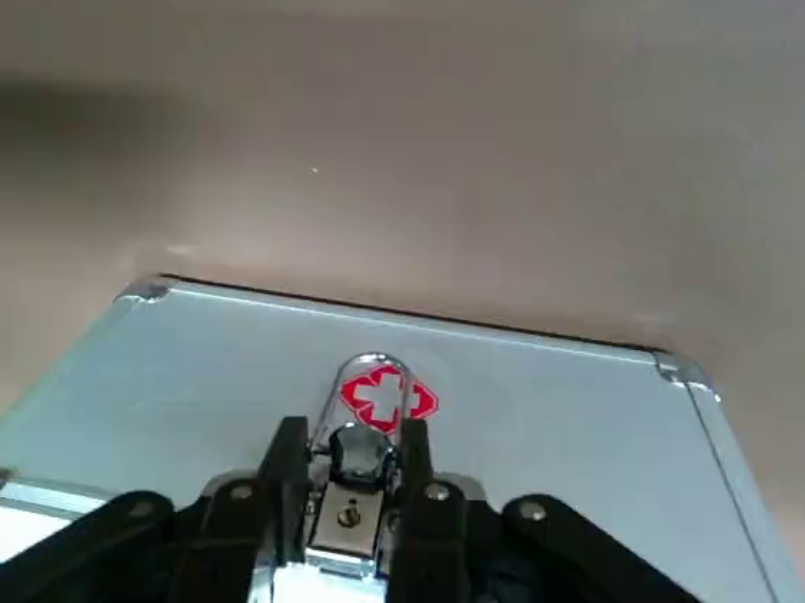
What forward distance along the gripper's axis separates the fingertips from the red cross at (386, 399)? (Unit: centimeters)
Something like 3.3 centimeters.
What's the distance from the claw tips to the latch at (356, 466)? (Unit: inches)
approx 0.3 inches
